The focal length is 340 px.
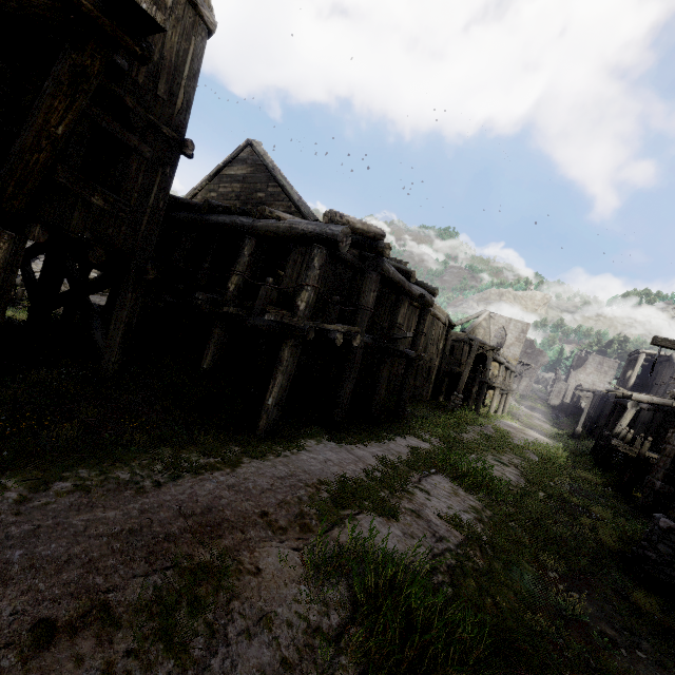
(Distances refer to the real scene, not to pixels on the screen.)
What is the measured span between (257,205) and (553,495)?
13.5 metres

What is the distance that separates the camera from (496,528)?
20.2ft

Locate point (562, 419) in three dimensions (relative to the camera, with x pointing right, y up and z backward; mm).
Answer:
(32129, -11663, -48156)

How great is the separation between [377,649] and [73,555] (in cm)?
282

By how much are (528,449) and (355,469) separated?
13.0 meters

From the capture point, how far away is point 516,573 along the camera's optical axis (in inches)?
201

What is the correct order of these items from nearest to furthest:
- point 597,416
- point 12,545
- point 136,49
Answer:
point 12,545 < point 136,49 < point 597,416

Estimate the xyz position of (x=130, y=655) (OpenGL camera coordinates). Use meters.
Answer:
(-1.49, -2.29, -2.43)

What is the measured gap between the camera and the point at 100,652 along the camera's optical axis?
7.87 feet

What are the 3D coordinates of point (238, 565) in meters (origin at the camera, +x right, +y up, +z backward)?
(-1.02, -2.37, -3.50)

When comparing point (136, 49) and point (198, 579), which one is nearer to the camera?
point (198, 579)

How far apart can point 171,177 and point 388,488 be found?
788cm

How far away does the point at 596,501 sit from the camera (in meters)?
11.3

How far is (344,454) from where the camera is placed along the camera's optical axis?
712 cm

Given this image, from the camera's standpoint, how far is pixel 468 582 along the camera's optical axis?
14.4 feet

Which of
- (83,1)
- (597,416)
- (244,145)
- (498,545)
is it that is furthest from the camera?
(597,416)

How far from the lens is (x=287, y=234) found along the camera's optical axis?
806 cm

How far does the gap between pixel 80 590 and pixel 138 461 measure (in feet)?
7.08

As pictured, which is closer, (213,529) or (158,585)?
(158,585)

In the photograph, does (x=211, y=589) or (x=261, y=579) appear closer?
(x=211, y=589)

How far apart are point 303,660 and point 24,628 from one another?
2058 millimetres

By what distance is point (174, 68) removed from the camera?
270 inches

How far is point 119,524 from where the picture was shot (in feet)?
11.5
